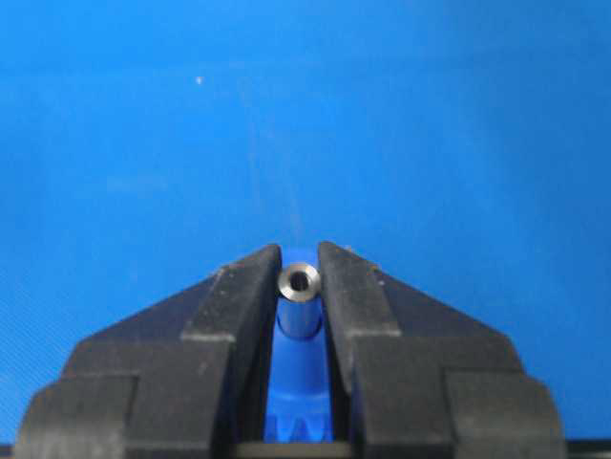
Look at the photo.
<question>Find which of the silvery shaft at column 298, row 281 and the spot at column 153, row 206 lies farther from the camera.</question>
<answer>spot at column 153, row 206</answer>
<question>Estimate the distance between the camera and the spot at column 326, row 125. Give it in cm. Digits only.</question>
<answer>28.0</answer>
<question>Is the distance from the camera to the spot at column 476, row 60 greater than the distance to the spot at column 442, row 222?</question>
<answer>Yep.</answer>
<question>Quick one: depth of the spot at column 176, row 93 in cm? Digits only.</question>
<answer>28.6</answer>
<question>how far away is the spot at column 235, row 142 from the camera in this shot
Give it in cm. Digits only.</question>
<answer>27.2</answer>
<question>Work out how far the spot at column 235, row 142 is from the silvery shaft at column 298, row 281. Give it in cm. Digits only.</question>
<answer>13.1</answer>
